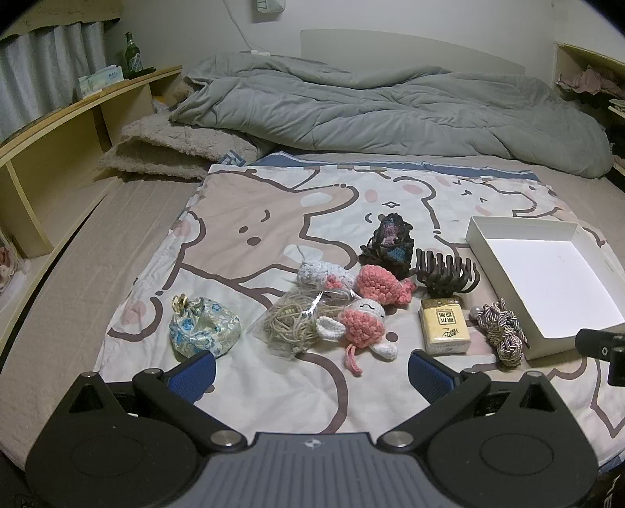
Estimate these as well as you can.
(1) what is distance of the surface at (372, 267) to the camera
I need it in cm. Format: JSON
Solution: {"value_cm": 37}
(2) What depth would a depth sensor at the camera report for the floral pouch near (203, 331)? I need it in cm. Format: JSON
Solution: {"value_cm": 33}
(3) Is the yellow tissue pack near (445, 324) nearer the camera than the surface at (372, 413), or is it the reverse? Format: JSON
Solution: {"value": "surface at (372, 413)"}
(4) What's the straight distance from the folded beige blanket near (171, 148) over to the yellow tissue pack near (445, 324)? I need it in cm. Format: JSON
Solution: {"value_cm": 80}
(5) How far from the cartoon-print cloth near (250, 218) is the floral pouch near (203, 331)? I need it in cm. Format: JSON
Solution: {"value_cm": 29}
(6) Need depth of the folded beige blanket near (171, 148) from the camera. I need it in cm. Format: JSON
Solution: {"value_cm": 69}
